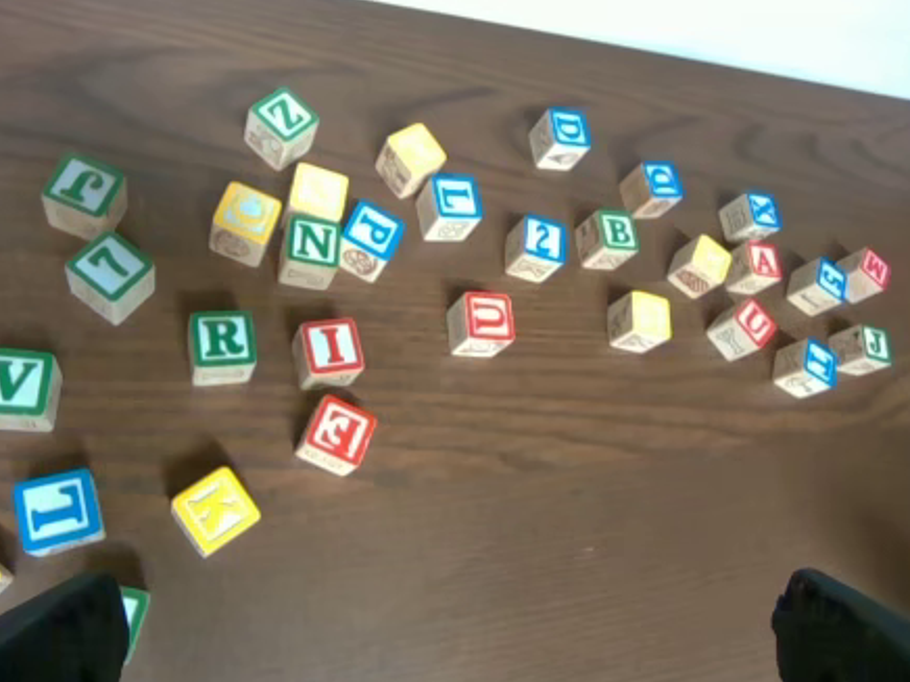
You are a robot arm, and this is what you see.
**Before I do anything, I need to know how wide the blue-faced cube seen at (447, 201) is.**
4 centimeters

